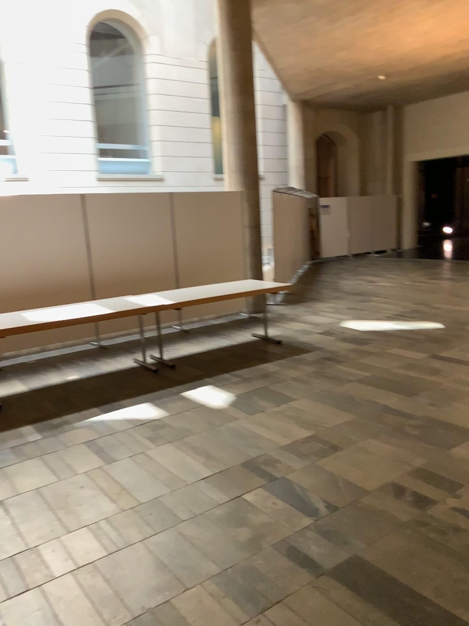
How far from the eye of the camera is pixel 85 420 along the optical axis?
4199 millimetres

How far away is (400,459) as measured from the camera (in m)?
3.22

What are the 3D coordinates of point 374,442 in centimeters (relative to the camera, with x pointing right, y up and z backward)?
(94, -91, -348)

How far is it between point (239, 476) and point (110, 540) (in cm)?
87

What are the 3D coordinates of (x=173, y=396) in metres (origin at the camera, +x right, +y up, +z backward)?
(-0.54, -0.81, -4.68)

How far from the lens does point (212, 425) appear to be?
395 centimetres

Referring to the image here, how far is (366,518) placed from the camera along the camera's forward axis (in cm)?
264

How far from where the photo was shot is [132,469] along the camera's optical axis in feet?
10.9

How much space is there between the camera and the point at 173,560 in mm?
2416

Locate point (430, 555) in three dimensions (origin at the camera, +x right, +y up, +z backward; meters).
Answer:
(0.89, -1.12, -2.35)

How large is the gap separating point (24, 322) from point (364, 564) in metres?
3.52

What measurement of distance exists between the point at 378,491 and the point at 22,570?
1.86m

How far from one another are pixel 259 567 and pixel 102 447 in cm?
171

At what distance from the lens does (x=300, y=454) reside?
11.0 feet

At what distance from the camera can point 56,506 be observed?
9.63 ft

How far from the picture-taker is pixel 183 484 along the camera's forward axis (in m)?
3.10
